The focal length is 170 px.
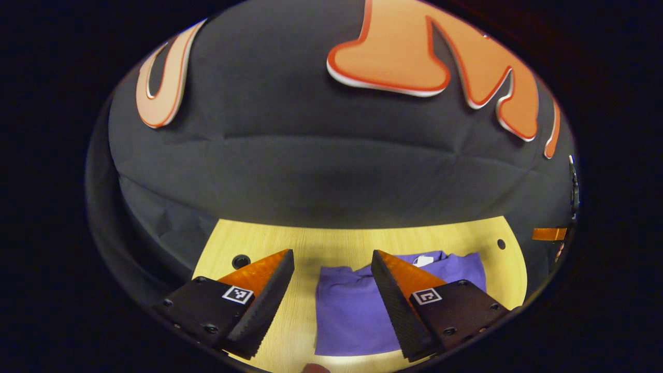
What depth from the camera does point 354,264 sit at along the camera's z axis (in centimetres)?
35.4

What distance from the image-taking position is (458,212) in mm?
356

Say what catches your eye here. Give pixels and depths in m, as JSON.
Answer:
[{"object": "wooden table", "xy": [290, 243], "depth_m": 0.399}, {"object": "purple garment", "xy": [352, 305], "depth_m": 0.271}]

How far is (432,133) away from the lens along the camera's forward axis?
173 mm

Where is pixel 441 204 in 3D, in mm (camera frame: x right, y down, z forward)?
(251, 41, 316)

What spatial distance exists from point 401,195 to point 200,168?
38.7 cm

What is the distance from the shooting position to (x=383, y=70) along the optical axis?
11.5 cm

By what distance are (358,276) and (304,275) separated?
124mm

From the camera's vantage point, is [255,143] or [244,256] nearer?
[255,143]

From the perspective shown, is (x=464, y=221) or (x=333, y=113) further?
(x=464, y=221)

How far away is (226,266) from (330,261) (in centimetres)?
28.4

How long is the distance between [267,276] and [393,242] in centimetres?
38.5

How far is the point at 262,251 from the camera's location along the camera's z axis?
0.377 meters

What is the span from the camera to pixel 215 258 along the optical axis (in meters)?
0.346

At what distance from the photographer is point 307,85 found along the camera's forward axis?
0.460ft

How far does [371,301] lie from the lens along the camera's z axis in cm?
27.6

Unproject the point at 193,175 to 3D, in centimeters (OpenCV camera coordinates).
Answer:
(-28.5, -3.1, 25.8)
